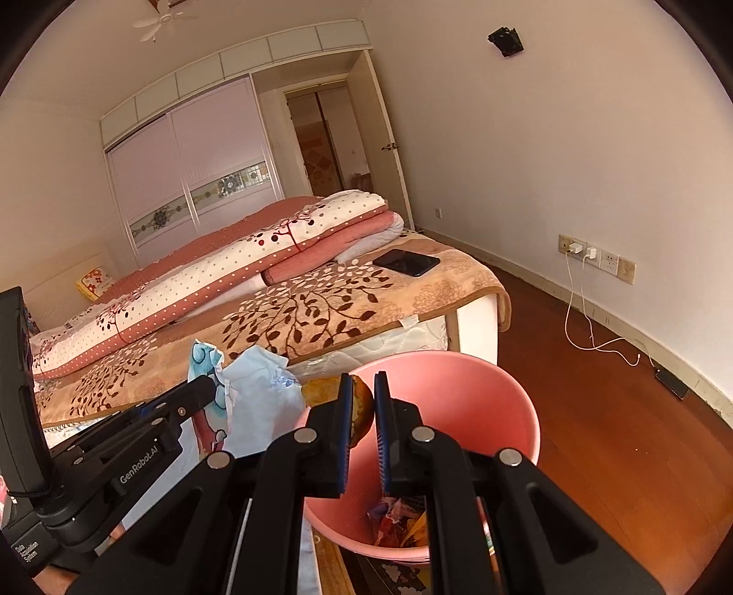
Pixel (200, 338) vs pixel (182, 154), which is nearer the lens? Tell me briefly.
Pixel (200, 338) is nearer.
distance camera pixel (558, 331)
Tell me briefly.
950 mm from the camera.
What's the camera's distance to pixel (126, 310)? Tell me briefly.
Around 610 mm.
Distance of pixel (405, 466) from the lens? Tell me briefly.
That's 72 mm.
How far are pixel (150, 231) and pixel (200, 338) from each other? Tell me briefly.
roughly 2586 mm
